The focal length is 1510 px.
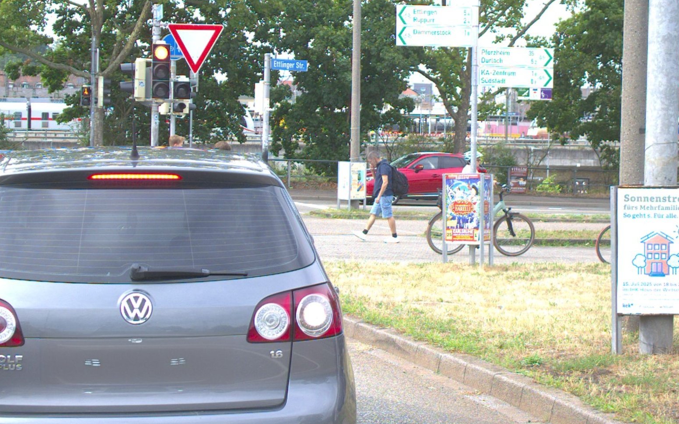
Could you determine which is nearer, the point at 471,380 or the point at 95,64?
the point at 471,380

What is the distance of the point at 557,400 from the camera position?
28.8ft

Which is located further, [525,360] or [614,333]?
[614,333]

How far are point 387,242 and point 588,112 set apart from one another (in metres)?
25.9

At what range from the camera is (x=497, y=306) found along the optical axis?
46.1 ft

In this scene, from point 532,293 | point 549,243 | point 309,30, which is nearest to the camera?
point 532,293

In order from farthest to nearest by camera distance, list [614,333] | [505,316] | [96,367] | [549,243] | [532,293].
[549,243], [532,293], [505,316], [614,333], [96,367]

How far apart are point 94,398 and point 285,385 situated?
687 millimetres

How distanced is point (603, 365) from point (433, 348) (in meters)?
1.68

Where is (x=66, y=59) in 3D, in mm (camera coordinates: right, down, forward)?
(-8617, -4781, 47341)

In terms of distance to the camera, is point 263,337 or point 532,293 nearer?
point 263,337

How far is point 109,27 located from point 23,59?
13.5 ft

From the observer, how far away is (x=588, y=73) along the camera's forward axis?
49490 mm

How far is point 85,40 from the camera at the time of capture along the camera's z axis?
46.7m

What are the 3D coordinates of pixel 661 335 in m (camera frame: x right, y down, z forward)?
(2.19, 0.84, 10.29)

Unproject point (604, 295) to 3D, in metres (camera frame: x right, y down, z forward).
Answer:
(2.76, 0.86, 15.79)

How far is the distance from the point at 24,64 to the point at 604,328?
123 feet

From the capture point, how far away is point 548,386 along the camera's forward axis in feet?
29.9

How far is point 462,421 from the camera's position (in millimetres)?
8726

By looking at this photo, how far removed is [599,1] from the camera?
163ft

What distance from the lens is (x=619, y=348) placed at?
10.5m

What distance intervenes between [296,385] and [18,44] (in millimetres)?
40037

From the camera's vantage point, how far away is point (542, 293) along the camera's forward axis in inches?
619
